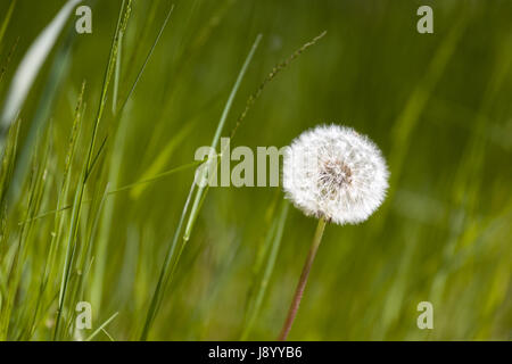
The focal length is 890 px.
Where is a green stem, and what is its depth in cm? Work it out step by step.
Location: (303, 280)
Endpoints: (282, 340), (323, 218)
Apparent span = √((323 − 282)² + (340 − 218)²) = 129 px
True span ≈ 5.1 cm
Depth = focal length × true span / apparent span = 890 × 5.1 / 129 = 35.2 cm
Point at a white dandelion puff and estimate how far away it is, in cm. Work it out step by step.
Location: (335, 174)
Endpoints: (285, 152), (385, 196)
Apparent span = √((385 − 285)² + (196 − 152)²) = 109 px
True span ≈ 4.6 cm
Depth = focal length × true span / apparent span = 890 × 4.6 / 109 = 37.6 cm
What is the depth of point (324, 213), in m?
0.36
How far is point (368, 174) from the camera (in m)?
0.38
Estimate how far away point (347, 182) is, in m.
0.37
